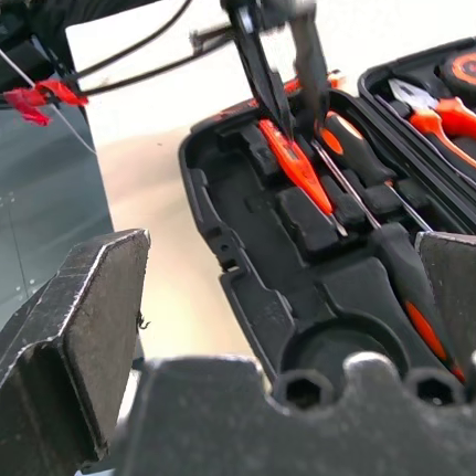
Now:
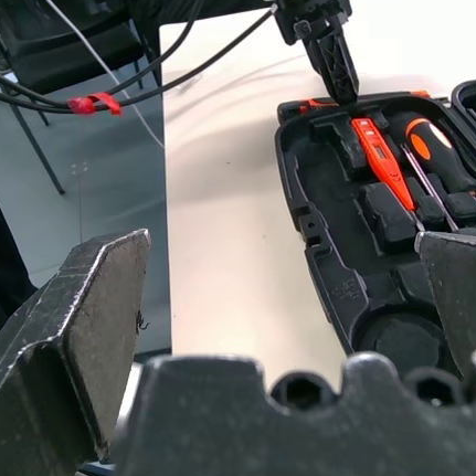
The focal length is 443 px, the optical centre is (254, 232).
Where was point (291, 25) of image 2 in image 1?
moved
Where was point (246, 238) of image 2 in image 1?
[165, 265]
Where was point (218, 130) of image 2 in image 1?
[125, 150]
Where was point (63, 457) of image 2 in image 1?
on the gripper
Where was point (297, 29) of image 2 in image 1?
moved
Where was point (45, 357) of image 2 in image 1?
on the gripper
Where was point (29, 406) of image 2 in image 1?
on the gripper
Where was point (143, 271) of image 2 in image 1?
on the gripper
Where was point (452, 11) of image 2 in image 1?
out of view
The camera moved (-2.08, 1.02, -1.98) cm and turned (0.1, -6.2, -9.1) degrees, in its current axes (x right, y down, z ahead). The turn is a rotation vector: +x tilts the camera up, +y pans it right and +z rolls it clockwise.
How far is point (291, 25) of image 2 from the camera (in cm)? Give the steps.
In image 1: it moved, so can't triangulate
Depth ≈ 31.0 cm
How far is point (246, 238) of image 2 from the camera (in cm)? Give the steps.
In image 1: (165, 265)
Lens distortion: small
With the camera's turn undone = (165, 265) rotated by (-0.1, 6.2, 9.1) degrees = (210, 255)
Parallax in x = 210 - 246 = -36 px
Pixels from centre = 210 - 254 = -44 px
Depth = (focal length * move right - pixels from centre * move ahead) / parallax = (443 * (-2.08) - (-44) * (-1.98)) / (-36) = (-921.44 - 87.12) / (-36) = -1008.56 / (-36) = 28.0 cm
